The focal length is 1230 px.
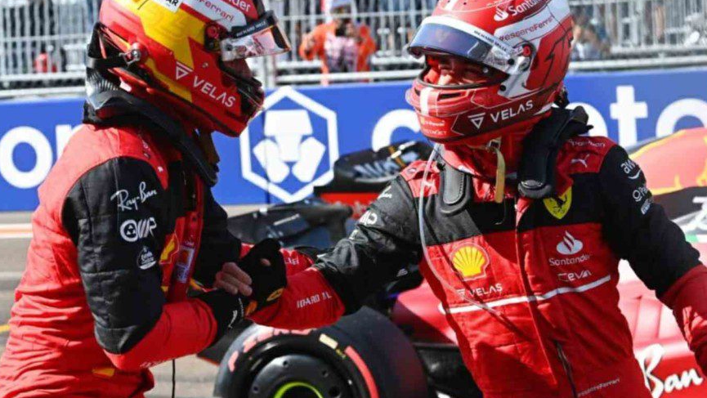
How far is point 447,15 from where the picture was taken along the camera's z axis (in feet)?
10.2

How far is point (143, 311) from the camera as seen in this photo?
8.82 ft

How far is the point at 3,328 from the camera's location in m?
8.32

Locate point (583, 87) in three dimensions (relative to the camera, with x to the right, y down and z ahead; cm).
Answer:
(214, -104, 1138)

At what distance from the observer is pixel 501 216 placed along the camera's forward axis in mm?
3022

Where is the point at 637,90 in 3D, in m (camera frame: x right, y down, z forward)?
(2.60, -1.00, 11.26)

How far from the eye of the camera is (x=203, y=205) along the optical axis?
3098 mm

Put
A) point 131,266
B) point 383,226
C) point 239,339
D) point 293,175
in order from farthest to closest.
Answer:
1. point 293,175
2. point 239,339
3. point 383,226
4. point 131,266

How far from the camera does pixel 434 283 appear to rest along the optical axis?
3184 millimetres

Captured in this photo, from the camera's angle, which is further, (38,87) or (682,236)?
(38,87)

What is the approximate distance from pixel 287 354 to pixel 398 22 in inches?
288

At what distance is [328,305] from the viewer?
3.31 m

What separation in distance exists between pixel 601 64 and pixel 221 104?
29.2 feet

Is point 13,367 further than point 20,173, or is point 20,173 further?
point 20,173

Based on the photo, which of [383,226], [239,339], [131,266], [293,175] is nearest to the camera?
[131,266]

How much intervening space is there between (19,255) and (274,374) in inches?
246

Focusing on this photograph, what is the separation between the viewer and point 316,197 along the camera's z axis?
688 centimetres

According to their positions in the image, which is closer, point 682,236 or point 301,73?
point 682,236

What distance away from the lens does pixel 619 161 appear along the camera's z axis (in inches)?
119

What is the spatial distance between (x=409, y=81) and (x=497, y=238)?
8.94 metres

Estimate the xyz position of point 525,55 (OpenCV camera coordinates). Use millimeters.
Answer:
(430, -360, 3072)

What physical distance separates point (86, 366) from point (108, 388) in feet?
0.24

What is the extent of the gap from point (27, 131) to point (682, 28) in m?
6.62
